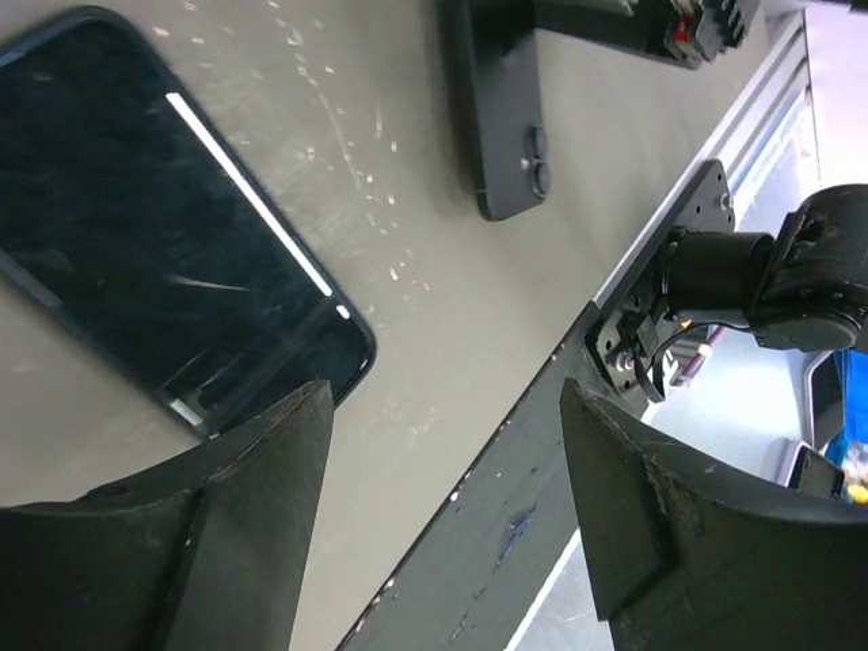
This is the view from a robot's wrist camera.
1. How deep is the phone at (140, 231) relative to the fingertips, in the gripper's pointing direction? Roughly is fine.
4 centimeters
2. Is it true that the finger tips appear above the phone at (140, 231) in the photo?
no
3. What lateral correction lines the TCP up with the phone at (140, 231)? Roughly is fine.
left by 9 centimeters
